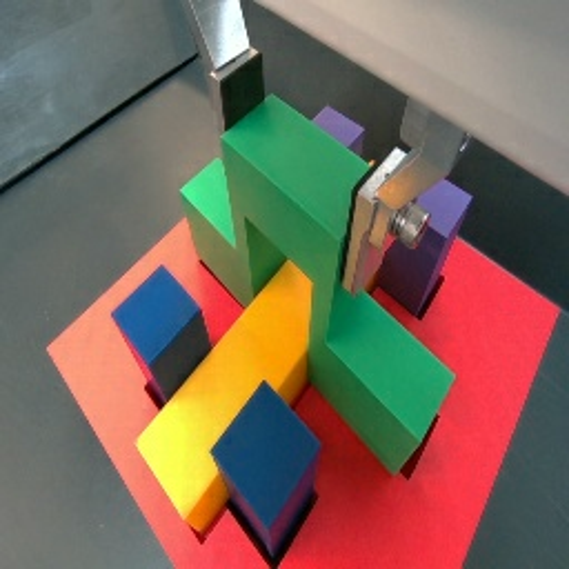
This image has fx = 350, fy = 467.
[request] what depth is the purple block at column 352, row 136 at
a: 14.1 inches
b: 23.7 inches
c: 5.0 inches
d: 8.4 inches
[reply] d
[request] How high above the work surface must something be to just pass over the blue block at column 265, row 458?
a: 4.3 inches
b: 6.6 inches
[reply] a
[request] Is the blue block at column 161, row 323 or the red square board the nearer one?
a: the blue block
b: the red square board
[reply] a
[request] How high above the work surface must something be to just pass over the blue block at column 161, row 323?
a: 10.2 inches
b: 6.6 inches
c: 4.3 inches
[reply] c
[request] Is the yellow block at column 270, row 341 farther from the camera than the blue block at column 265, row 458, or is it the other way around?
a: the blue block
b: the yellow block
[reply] b
